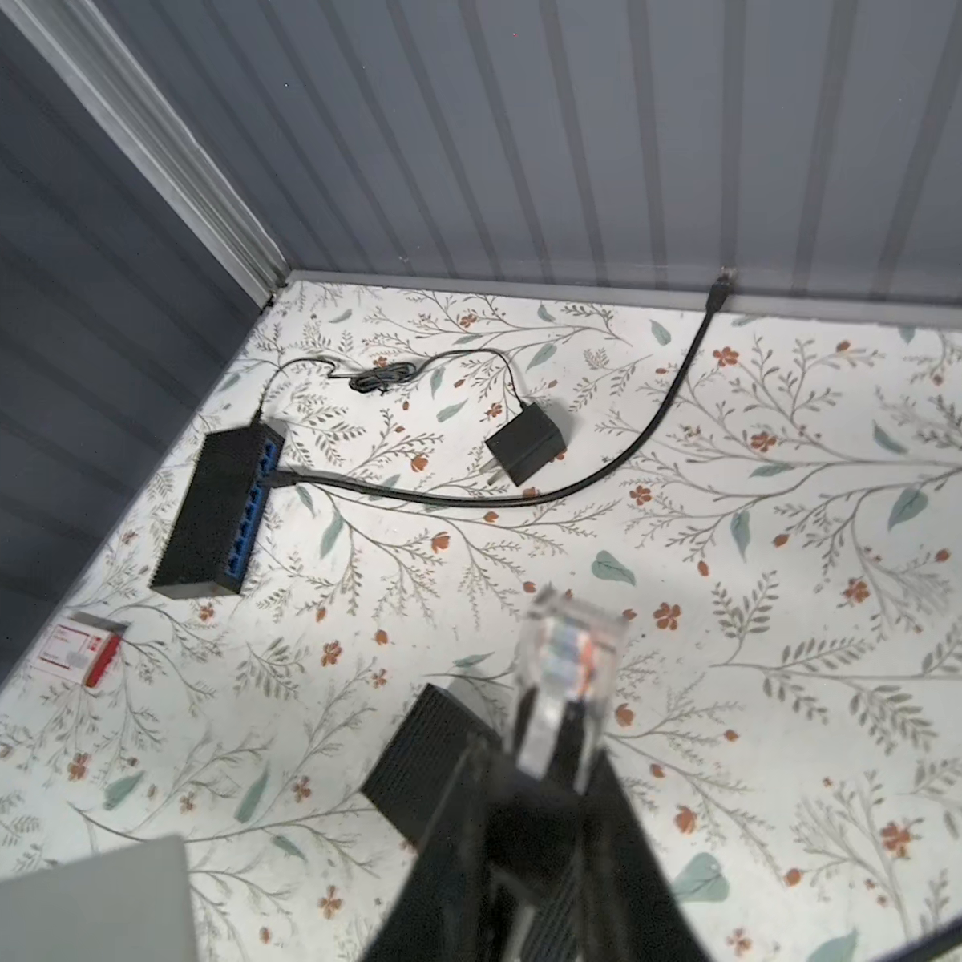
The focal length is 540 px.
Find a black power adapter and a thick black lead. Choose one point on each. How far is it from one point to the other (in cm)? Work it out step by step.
Black power adapter: at (523, 446), depth ~ 39.4 cm
Thick black lead: at (628, 454), depth ~ 39.3 cm
Gap in the image plane ~ 7.6 cm
Depth gap = 39.4 - 39.3 = 0.1 cm
Straight-line distance = sqrt(gap in the image plane**2 + depth gap**2) = sqrt(7.6**2 + 0.1**2) = 7.6 cm
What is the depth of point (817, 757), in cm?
27.9
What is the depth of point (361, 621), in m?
0.392
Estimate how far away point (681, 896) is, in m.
0.267
